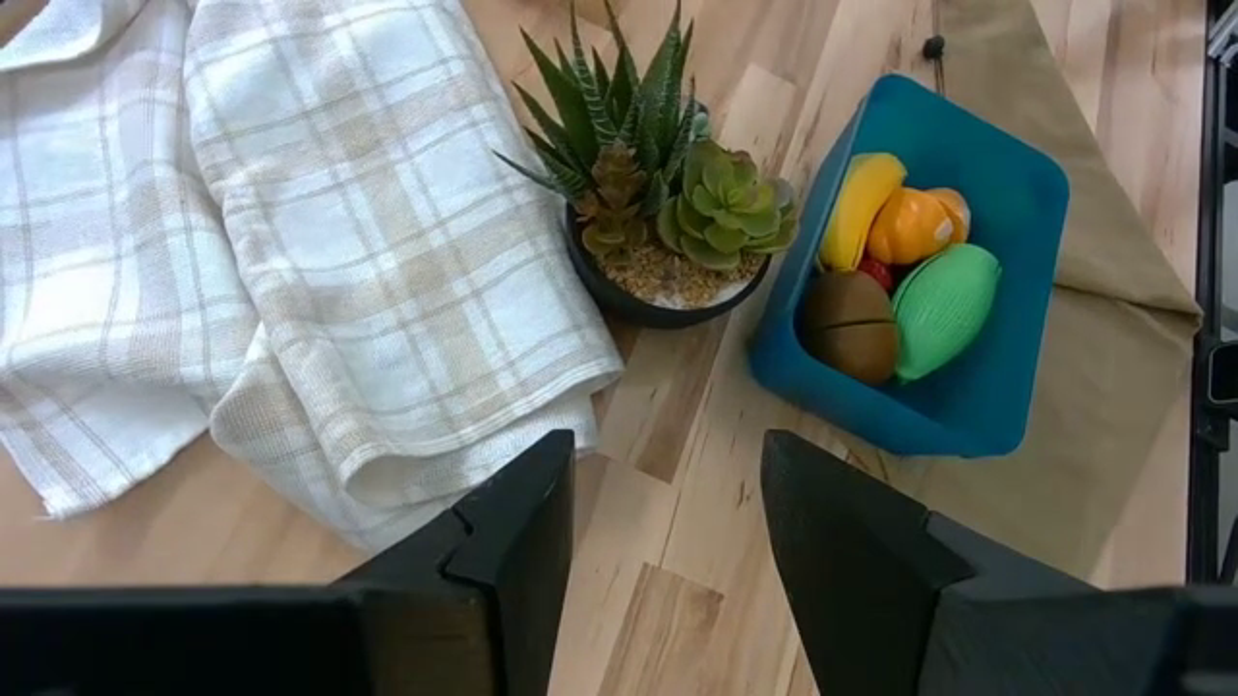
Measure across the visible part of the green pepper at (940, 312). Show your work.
Real size ≈ 4.9 cm
Edge pixels: (905, 277), (970, 342)
Size in pixels = √((970 − 905)² + (342 − 277)²) = 92 px
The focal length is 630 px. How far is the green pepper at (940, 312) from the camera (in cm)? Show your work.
Distance = focal length × real size / size in pixels = 630 × 4.9 / 92 = 33.6 cm
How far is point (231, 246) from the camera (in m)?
0.278
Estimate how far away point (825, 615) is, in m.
0.081
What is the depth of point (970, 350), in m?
0.349
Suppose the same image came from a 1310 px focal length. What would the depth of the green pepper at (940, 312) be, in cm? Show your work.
Distance = focal length × real size / size in pixels = 1310 × 4.9 / 92 = 69.8 cm
